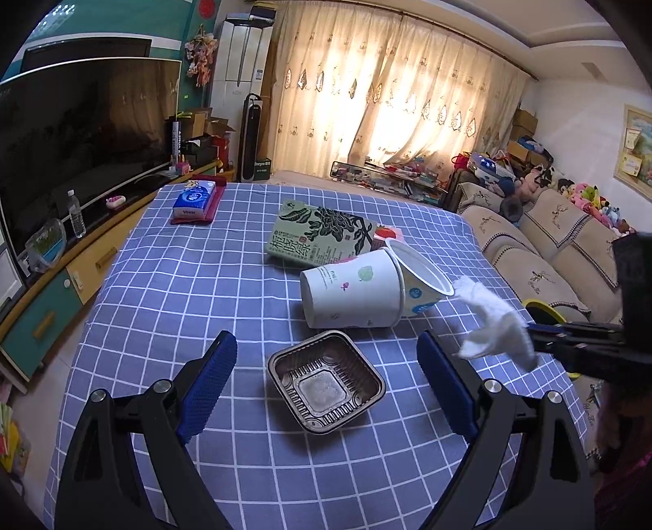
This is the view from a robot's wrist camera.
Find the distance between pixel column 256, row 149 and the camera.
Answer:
about 220.5 cm
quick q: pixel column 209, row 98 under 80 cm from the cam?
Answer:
no
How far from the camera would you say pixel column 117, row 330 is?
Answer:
about 17.5 cm
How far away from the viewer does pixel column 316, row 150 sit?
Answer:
about 263.4 cm
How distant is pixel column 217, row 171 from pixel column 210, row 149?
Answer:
about 25.8 cm
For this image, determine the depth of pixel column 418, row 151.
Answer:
about 251.1 cm
